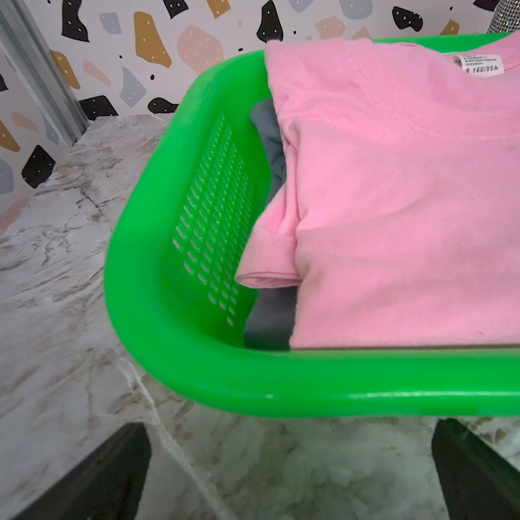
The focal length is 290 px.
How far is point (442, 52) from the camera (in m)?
0.22
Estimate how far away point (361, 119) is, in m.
0.20
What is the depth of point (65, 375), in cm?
18.0
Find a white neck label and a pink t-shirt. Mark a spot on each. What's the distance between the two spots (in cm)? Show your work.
White neck label: pixel (482, 66), depth ≈ 20.7 cm
Pink t-shirt: pixel (488, 203), depth ≈ 14.4 cm
Offset in the image plane ≈ 11.1 cm
Depth offset = 20.7 - 14.4 = 6.3 cm
Total distance = sqrt(offset in the image plane^2 + depth offset^2) = sqrt(11.1^2 + 6.3^2) = 12.8 cm
